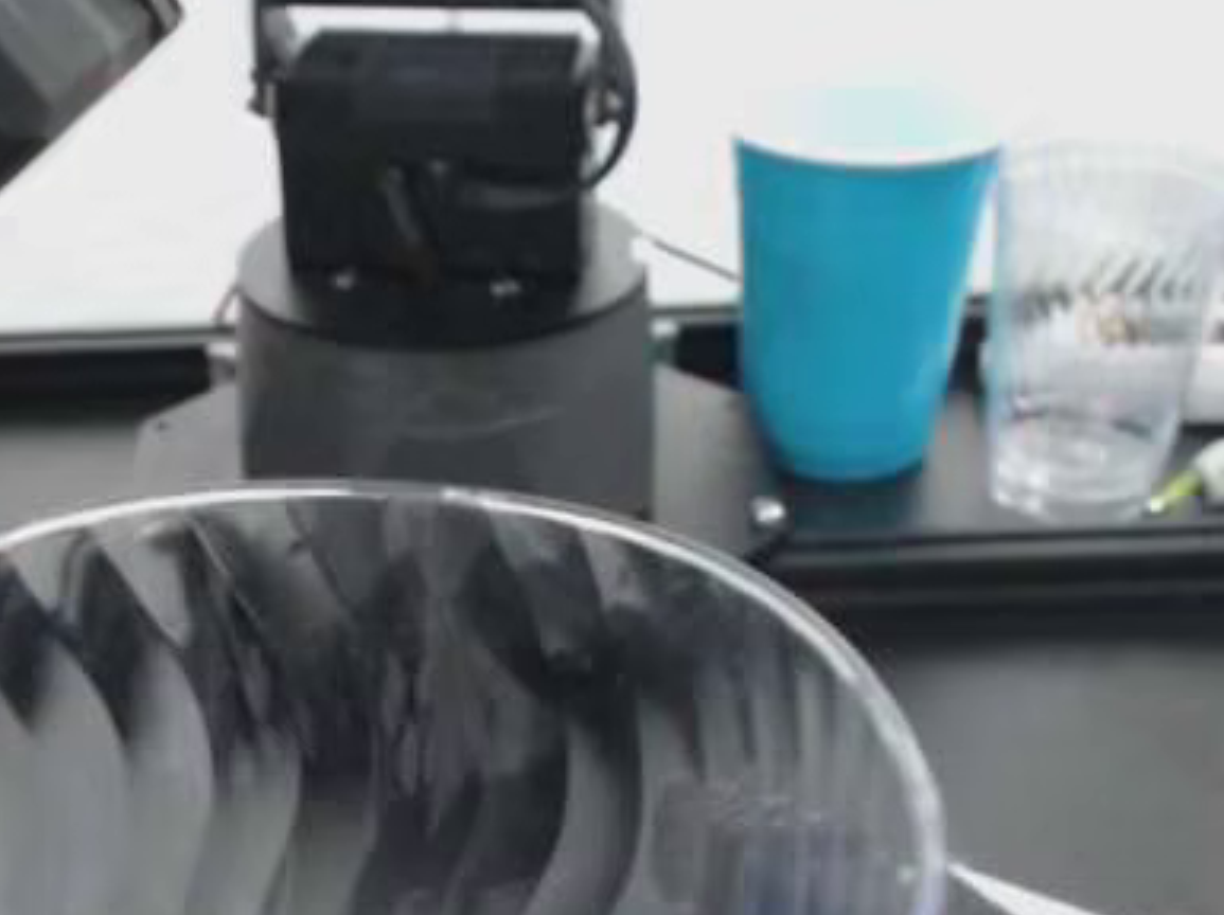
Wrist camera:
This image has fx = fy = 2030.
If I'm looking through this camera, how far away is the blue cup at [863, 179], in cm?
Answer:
Approx. 60 cm.
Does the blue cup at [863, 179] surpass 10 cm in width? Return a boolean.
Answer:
False
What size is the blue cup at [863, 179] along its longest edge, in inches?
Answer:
Approx. 5 in.
